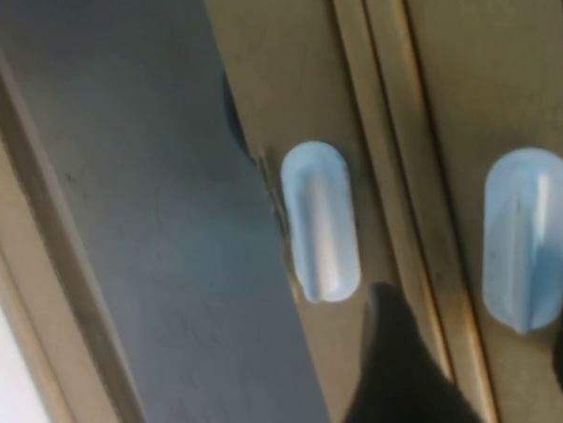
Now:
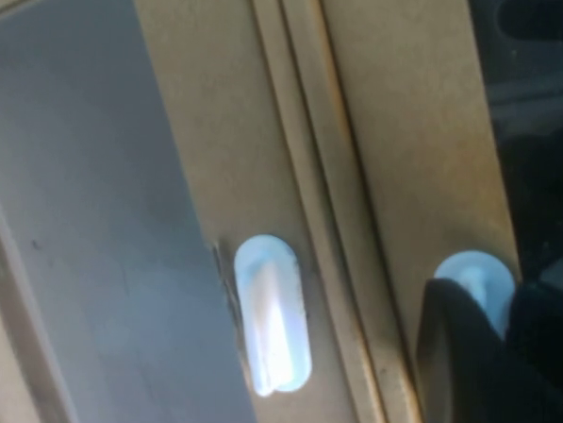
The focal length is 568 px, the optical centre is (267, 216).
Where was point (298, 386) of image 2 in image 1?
[346, 296]
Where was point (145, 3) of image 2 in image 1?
out of view
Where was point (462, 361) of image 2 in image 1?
on the gripper
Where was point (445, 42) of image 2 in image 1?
out of view
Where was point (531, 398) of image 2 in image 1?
on the gripper
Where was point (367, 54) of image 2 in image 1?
out of view
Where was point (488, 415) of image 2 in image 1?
on the gripper
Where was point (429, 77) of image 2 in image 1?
out of view
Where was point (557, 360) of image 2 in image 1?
on the gripper
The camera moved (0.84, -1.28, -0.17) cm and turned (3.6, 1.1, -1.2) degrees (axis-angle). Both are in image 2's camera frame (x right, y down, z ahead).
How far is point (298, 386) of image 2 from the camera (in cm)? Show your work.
Match in image 1: (346, 296)
Lens distortion: small
Without the rotation = (346, 296) rotated by (-3.6, -1.1, 1.2) degrees = (334, 334)
Parallax in y = 334 - 386 = -52 px
Pixels from centre = 334 - 216 = 118 px
Depth = (focal length × move down - pixels from centre × move ahead) / parallax = (568 × (-1.28) - 118 × (-0.17)) / (-52) = (-727.04 - (-20.06)) / (-52) = -706.98 / (-52) = 13.6 cm
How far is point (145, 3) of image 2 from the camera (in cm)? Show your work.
Match in image 1: out of view, so can't triangulate
Depth ≈ 12.4 cm
